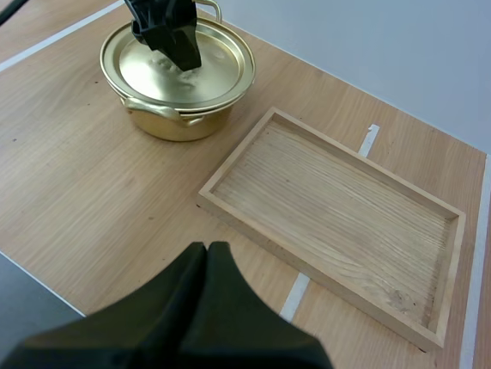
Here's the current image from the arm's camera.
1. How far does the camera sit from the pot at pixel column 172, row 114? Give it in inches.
12.4 inches.
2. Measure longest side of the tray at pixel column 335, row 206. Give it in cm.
About 26.3 centimeters.
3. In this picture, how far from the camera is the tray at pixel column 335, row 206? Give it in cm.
That's 37.6 centimeters.
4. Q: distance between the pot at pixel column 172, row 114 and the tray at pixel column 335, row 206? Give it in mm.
I get 204 millimeters.
